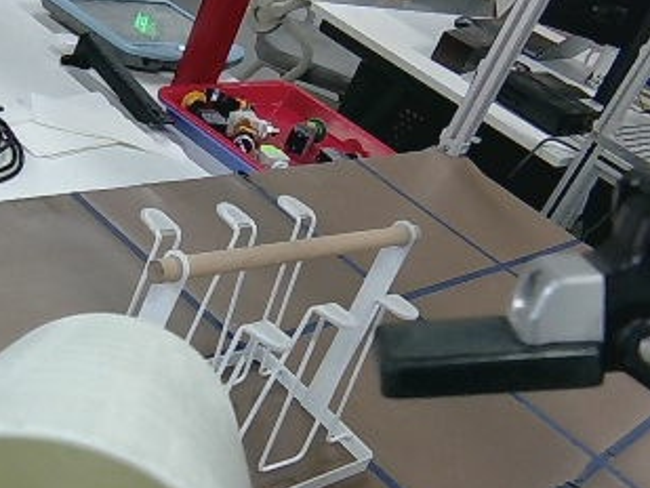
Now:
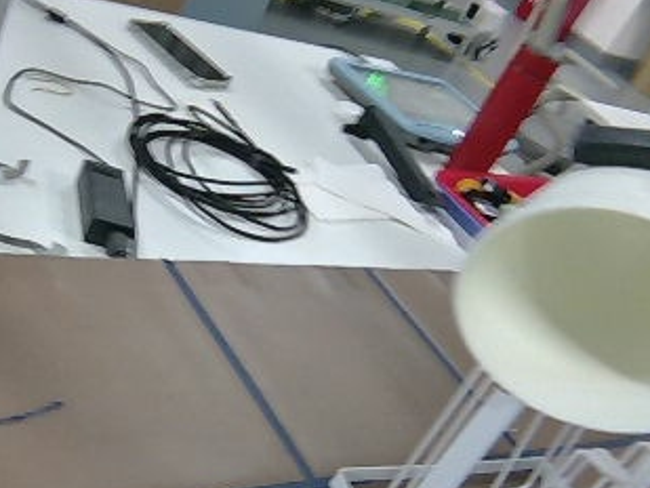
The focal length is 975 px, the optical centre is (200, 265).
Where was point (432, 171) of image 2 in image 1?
[156, 90]
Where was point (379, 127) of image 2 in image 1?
[97, 53]
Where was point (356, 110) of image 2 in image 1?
[72, 40]
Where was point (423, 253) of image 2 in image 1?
[151, 170]
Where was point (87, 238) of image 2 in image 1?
out of view
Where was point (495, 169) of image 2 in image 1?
[224, 79]
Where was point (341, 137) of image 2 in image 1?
[59, 70]
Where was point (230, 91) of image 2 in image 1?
out of view
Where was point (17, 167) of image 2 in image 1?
out of view
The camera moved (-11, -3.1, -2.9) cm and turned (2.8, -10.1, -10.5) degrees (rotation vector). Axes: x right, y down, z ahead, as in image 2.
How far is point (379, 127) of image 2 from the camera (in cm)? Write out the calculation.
Match in image 1: (97, 53)
Lens distortion: small
Without the rotation = (97, 53) rotated by (-2.8, 10.1, 10.5) degrees = (304, 103)
Disparity in x = 304 - 379 = -75 px
Pixels from centre = 304 - 200 = 104 px
Depth = (focal length · move right - pixels from centre · move ahead) / disparity = (975 · (-11) - 104 · (-2.9)) / (-75) = (-10725 - (-301.6)) / (-75) = -10423.4 / (-75) = 139.0 cm
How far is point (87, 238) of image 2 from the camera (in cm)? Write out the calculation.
Match in image 1: out of view, so can't triangulate
Depth by eye ≈ 91.8 cm
